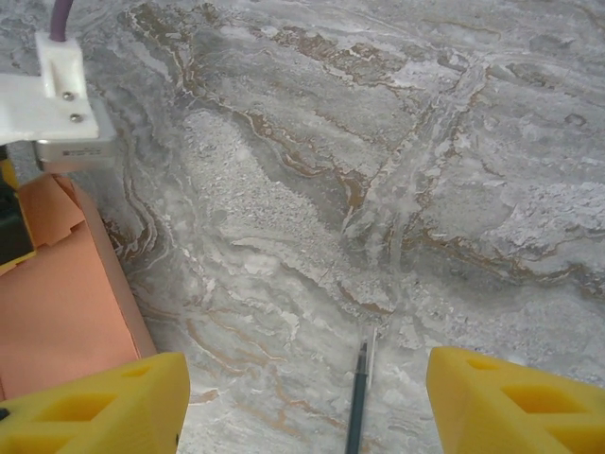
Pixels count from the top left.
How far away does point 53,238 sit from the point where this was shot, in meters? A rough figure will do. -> Maybe 0.26 meters.
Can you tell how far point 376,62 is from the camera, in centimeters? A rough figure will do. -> Maybe 32 centimeters.
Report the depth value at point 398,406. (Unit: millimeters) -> It's roughly 217 millimeters from the lens.
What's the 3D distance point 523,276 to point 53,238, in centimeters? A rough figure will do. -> Looks like 32 centimeters.
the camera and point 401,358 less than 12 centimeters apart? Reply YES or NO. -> NO
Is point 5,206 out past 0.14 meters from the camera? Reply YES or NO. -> YES
